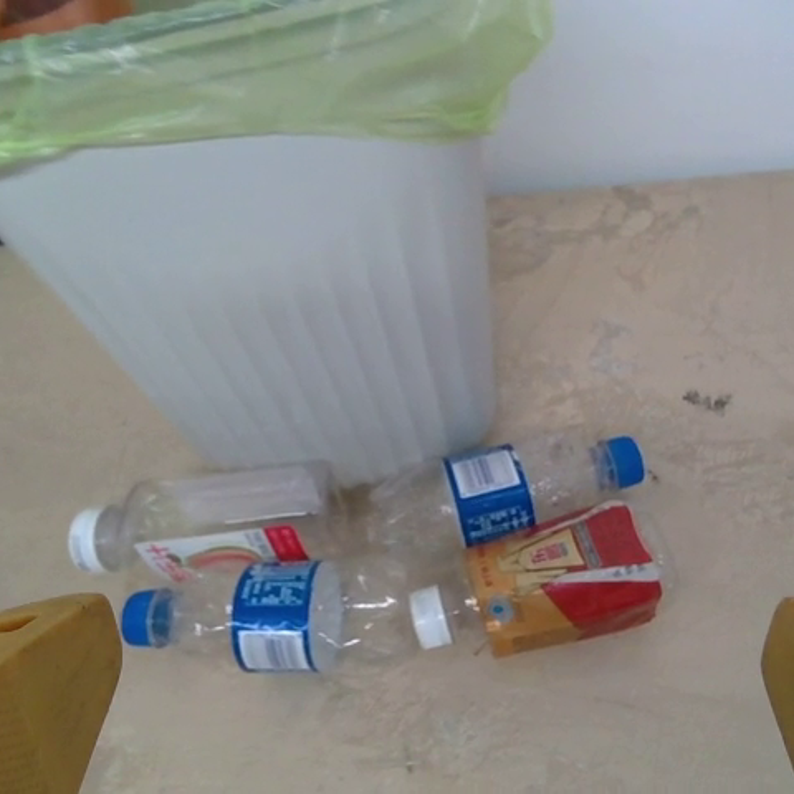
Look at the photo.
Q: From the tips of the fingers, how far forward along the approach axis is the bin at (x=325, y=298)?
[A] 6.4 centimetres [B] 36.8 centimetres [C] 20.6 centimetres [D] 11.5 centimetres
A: [C] 20.6 centimetres
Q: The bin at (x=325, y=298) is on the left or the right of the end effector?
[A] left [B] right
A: [A] left
